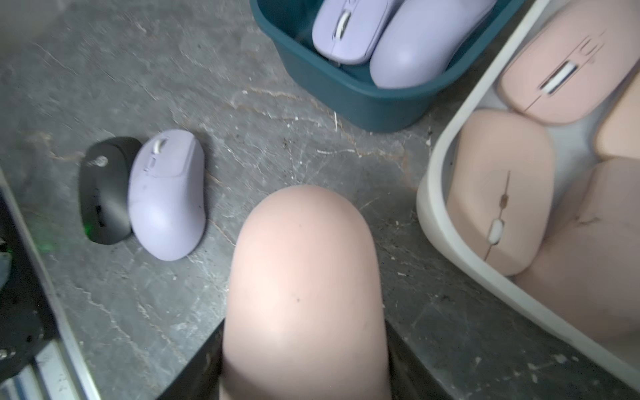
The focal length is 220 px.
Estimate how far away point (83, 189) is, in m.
0.202
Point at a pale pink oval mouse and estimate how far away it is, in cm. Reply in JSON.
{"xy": [304, 277], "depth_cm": 7.0}
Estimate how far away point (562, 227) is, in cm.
13.8
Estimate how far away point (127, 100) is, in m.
0.249
